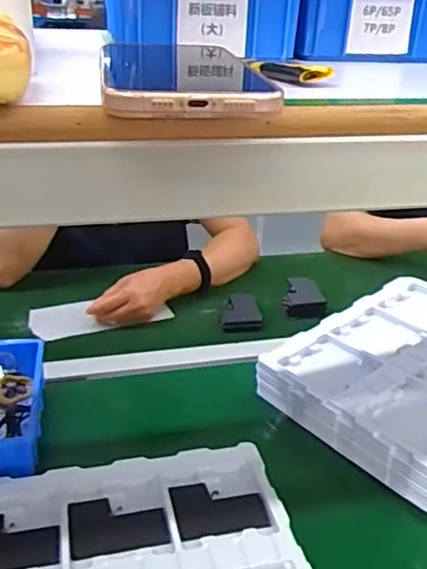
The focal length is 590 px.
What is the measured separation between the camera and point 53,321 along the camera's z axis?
938mm

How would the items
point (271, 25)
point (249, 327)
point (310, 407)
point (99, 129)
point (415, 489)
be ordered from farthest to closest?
point (249, 327)
point (310, 407)
point (415, 489)
point (271, 25)
point (99, 129)

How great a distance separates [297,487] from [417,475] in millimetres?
125

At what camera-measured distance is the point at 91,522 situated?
22.15 inches

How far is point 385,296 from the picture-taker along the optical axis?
2.919 ft

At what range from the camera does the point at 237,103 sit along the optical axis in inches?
10.00

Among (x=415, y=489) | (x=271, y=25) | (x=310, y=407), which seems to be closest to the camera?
(x=271, y=25)

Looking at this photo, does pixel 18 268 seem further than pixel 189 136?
Yes

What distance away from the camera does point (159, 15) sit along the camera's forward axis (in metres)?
0.404

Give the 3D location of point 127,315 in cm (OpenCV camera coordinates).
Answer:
(-13.5, 5.0, 92.4)

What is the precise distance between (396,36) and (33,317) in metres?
0.685

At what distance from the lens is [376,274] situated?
3.743 feet

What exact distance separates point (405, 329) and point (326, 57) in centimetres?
46.5

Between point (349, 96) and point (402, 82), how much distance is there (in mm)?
46

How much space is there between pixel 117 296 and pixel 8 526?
1.396ft

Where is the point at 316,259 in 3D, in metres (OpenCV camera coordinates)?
(0.209, -0.051, 1.207)

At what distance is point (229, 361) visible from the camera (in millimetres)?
851

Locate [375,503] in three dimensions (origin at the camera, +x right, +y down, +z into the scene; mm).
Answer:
(176, 239, 639)

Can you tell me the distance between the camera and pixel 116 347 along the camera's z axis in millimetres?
907

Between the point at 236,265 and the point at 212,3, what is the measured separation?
0.691 meters

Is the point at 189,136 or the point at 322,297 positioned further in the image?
the point at 322,297

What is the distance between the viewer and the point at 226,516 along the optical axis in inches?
22.63

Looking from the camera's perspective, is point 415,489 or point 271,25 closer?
point 271,25
